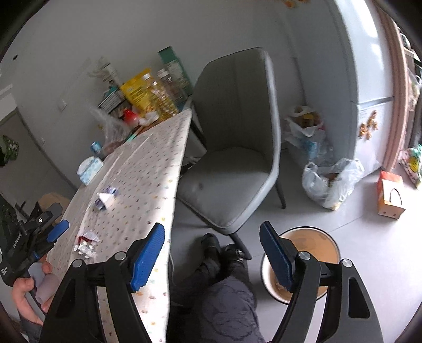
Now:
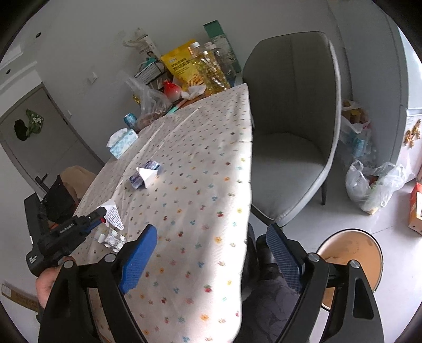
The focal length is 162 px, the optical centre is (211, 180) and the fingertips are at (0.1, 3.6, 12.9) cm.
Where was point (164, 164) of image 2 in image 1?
[120, 188]
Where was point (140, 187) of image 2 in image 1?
[102, 209]
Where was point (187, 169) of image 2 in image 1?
[133, 192]
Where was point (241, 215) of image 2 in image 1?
[165, 222]
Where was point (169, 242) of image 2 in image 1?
[120, 245]
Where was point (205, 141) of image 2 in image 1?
[148, 168]
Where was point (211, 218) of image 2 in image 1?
[144, 225]
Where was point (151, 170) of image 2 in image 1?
[109, 194]
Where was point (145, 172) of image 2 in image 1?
[104, 196]
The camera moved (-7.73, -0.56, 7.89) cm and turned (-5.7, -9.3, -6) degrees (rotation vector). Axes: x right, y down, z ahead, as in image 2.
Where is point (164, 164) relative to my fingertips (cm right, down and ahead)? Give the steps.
In image 1: (120, 188)
Lens distortion: too large to triangulate
Depth ≈ 34.2 cm
Right of the camera = (x - centre x) * depth / focal length = (164 - 211) * 34.2 / 162 = -9.9 cm
Down from the camera = (y - centre y) * depth / focal length = (164 - 180) * 34.2 / 162 = -3.4 cm
Offset = (right, down, depth) - fingertips = (-9.9, -3.4, 34.2) - (0.1, 3.6, 12.9) = (-10.0, -7.0, 21.3) cm
Between the fingers? no
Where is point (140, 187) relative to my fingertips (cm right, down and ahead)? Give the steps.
In image 1: (102, 209)
Lens distortion: too large to triangulate
Depth ≈ 32.8 cm
Right of the camera ≈ -15.4 cm
Down from the camera ≈ 1.6 cm
Offset = (right, down, depth) - fingertips = (-15.4, 1.6, 32.8) - (0.1, 3.6, 12.9) = (-15.5, -2.0, 19.9) cm
Between the fingers? no
